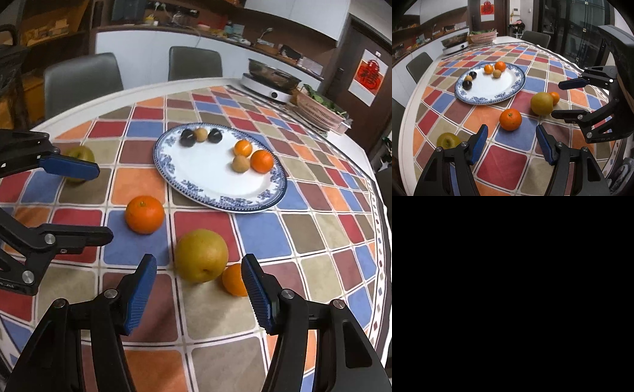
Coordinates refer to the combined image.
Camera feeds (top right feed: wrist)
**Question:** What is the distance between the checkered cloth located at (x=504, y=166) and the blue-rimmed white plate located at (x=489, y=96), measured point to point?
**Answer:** I get 15 cm.

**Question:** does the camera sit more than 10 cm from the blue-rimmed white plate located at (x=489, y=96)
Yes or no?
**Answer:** yes

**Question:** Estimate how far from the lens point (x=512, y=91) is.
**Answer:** 22 cm or so.

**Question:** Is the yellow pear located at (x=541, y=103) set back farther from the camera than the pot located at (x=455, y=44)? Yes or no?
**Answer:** no

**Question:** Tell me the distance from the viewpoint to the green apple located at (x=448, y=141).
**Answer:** About 11 cm from the camera.

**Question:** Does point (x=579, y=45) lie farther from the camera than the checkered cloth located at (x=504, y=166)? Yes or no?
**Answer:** yes

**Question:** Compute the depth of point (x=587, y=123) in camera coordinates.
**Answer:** 8 cm from the camera.

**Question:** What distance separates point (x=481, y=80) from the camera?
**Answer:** 28 cm, roughly.

